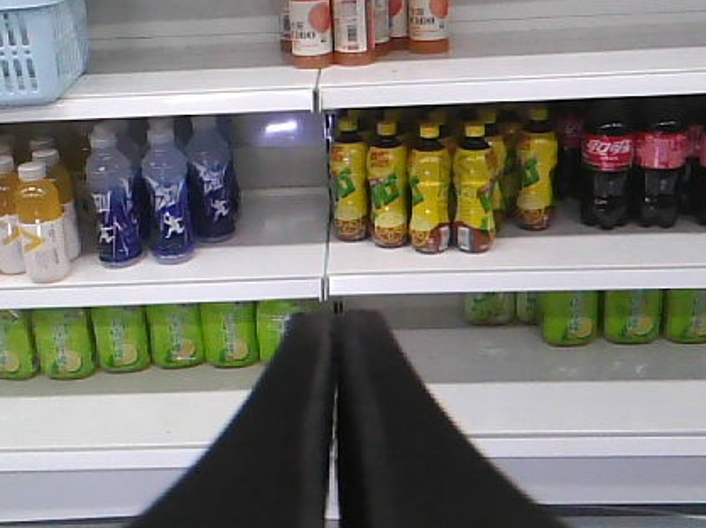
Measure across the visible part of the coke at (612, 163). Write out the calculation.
Physical size: about 7.7 cm
Endpoints: (581, 163), (632, 163)
Apparent size = 632 - 581 = 51 px
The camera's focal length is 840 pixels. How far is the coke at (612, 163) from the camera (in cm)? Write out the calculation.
Depth = focal length * physical size / apparent size = 840 * 7.7 / 51 = 126.8 cm
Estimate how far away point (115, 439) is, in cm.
133.7
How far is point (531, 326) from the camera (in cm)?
156.5
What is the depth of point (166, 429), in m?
1.353
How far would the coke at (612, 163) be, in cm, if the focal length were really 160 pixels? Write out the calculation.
Depth = focal length * physical size / apparent size = 160 * 7.7 / 51 = 24.2 cm
